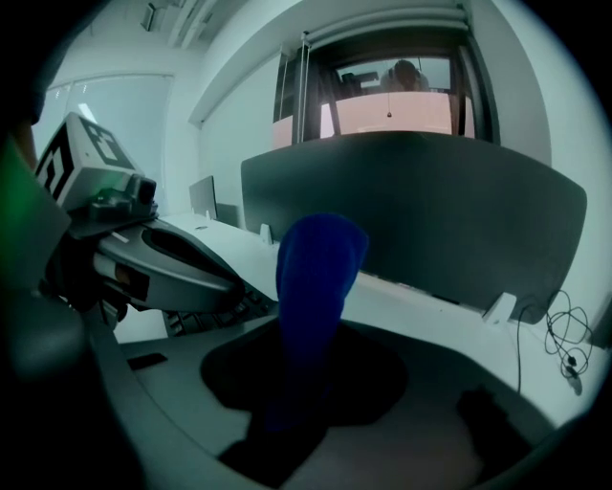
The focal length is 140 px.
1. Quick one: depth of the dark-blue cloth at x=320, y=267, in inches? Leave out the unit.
3.2
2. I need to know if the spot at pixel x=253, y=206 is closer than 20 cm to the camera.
No
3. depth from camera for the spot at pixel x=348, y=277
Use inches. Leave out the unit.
3.5
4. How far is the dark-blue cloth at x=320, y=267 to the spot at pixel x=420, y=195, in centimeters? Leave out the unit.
18.9
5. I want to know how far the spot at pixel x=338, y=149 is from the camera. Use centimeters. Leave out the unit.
21.8
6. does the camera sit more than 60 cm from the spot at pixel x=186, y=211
Yes
